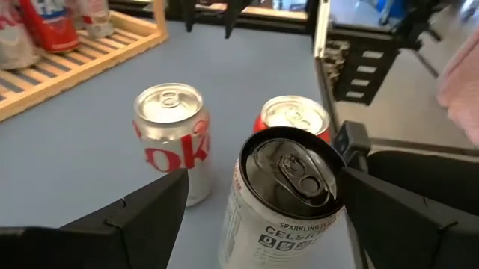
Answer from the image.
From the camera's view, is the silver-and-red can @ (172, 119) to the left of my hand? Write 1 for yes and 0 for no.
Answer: 1
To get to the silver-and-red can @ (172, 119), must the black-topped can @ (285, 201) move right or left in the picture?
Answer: Left
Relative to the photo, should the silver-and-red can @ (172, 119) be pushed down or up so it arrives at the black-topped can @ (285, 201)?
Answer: Down
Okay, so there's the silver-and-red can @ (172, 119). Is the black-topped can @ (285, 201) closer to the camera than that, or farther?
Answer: Closer
